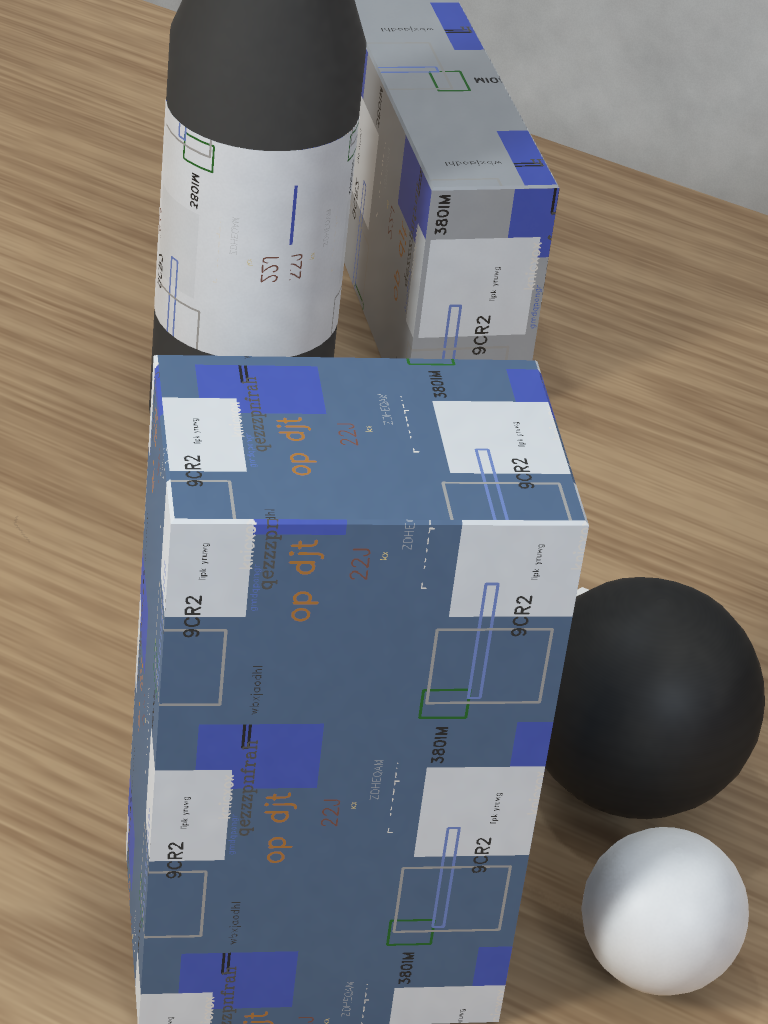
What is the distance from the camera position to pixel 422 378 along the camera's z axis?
0.608m

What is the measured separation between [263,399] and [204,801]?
3.71 inches

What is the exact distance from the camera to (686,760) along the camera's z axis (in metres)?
0.692

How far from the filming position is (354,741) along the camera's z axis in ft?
1.962

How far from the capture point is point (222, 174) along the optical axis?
789 mm

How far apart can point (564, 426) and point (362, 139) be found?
0.128m

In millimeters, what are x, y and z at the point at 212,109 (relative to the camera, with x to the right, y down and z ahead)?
(-51, -120, 778)

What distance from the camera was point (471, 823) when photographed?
61.8 centimetres

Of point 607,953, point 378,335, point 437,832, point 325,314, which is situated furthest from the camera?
point 378,335

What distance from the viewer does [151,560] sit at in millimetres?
610

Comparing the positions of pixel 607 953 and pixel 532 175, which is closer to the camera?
pixel 607 953

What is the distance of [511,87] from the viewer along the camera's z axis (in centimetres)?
146.1

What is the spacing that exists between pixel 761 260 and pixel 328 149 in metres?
0.257

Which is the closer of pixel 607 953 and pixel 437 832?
pixel 437 832

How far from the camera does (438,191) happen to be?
830 millimetres

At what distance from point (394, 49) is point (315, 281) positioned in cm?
12.8

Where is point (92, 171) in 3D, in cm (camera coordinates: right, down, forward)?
(-11.1, -13.0, 99.5)
